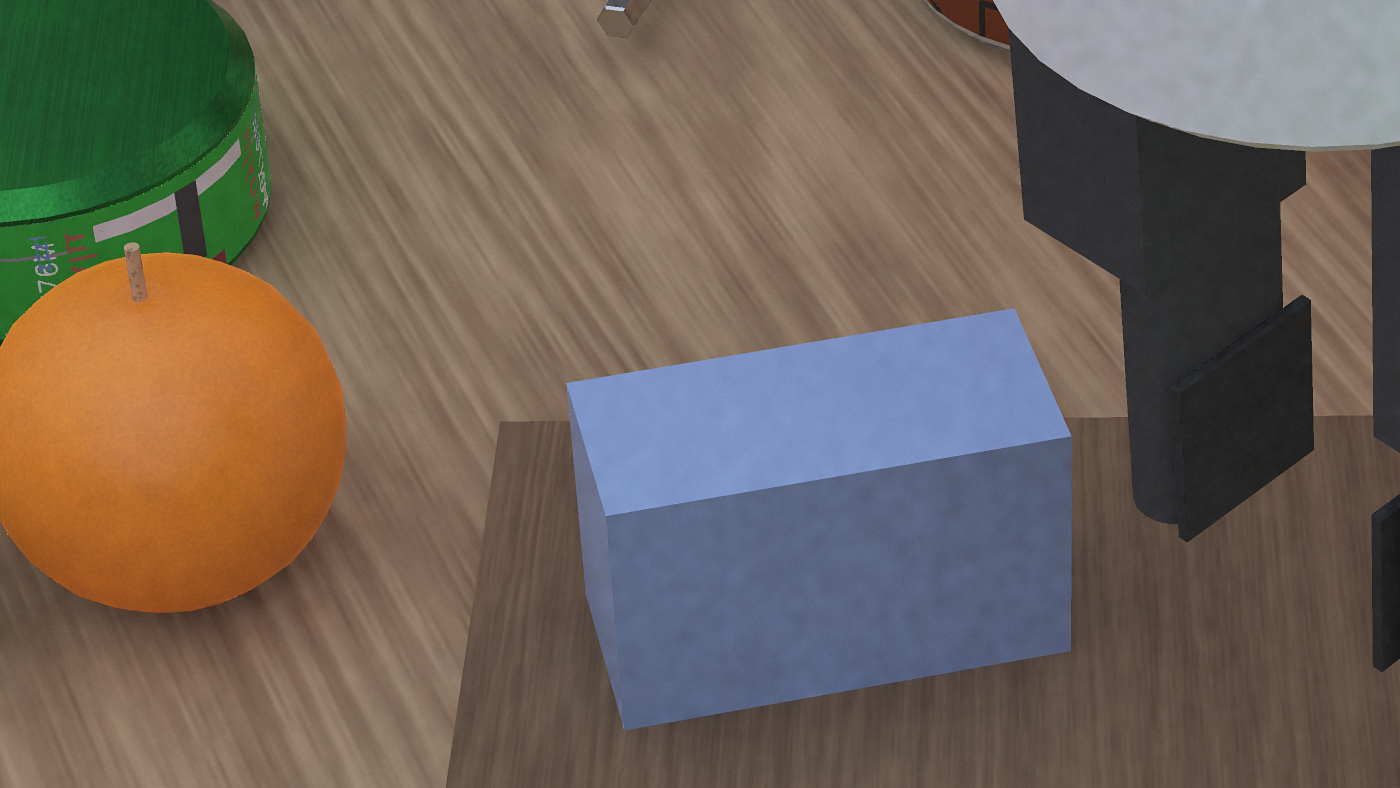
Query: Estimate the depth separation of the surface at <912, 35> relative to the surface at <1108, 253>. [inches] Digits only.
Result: 12.4
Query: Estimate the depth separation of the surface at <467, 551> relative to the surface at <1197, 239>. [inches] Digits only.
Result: 7.8
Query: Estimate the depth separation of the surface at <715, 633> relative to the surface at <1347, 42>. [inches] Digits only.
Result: 9.2
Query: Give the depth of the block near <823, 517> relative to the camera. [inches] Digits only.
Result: 25.8
